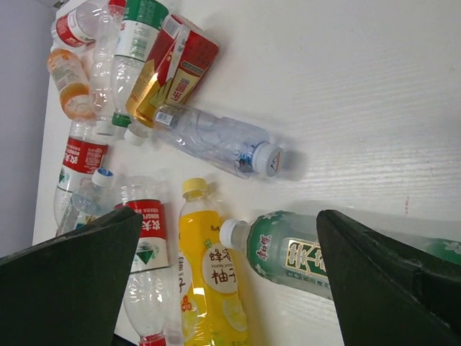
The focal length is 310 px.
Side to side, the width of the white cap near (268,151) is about 3 centimetres.
